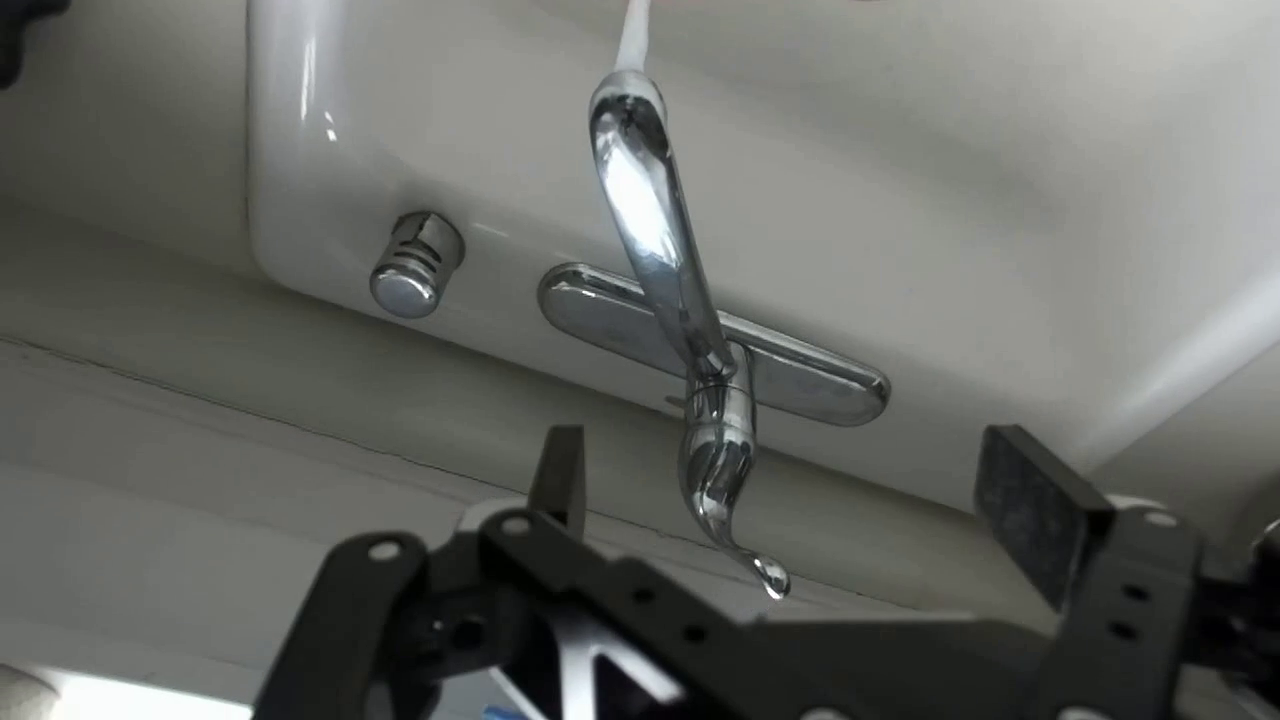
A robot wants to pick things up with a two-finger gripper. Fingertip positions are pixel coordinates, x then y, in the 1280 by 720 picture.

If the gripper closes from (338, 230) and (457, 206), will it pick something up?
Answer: No

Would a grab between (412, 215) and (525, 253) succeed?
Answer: No

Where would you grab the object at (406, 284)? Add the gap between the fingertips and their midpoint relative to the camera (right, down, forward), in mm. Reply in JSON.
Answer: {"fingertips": [[370, 236], [465, 287]], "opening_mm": 61, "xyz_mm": [-136, -61, 446]}

